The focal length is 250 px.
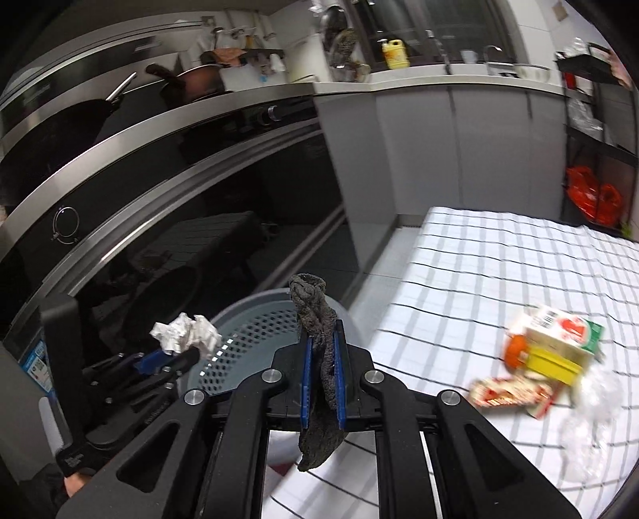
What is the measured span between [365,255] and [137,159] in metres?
0.86

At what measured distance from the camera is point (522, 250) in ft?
1.05

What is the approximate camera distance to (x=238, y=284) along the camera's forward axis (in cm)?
49.2

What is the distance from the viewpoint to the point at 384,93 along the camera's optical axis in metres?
0.85

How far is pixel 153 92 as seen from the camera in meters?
0.41

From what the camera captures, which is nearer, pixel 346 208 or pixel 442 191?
pixel 346 208

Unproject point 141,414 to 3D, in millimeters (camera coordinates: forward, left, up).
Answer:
(108, 118, -93)

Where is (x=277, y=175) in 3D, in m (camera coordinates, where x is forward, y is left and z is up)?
(0.533, 0.100, 0.224)

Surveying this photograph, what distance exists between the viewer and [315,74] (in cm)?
107.2

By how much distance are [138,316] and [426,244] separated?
513 mm

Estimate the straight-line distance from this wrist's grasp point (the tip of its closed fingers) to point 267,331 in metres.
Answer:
0.32

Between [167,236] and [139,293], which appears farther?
[167,236]

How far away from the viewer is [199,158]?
36.7 cm

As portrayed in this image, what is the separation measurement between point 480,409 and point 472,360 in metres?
0.06

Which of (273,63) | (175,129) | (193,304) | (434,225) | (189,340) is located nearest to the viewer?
(189,340)

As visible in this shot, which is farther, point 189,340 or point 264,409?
point 189,340

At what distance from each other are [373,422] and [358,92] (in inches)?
41.26

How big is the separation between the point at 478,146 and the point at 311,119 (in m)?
0.73

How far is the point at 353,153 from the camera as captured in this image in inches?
31.41

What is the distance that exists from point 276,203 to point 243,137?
0.567ft

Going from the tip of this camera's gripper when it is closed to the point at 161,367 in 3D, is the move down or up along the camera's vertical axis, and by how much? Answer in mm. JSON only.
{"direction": "down", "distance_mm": 45}

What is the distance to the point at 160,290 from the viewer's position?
0.35 meters

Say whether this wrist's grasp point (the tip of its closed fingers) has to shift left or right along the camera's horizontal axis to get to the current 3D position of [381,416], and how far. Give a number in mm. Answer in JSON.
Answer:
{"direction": "right", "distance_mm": 17}

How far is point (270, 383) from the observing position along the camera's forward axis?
0.07 m

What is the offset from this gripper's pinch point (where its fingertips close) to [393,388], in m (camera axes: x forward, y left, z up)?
(-0.058, -0.023, -0.001)

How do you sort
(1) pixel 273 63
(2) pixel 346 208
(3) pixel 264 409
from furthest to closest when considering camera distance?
(1) pixel 273 63, (2) pixel 346 208, (3) pixel 264 409

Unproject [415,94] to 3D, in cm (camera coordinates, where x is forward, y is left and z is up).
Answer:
(79.0, -40.2, 76.0)
